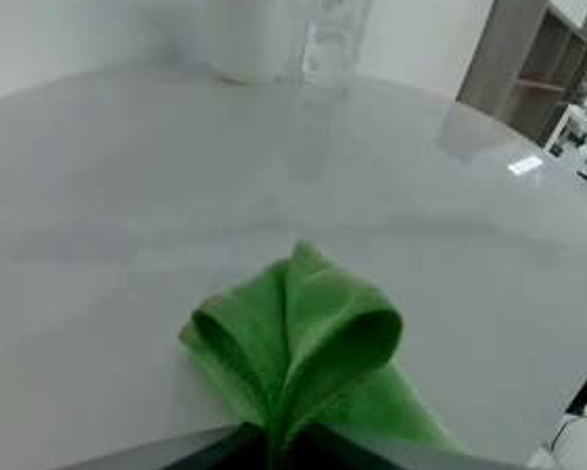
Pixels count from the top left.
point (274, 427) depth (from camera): 92 millimetres.
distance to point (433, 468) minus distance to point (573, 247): -172 millimetres.
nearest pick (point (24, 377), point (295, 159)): Point (24, 377).
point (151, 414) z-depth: 104 millimetres.
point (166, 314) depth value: 137 millimetres.
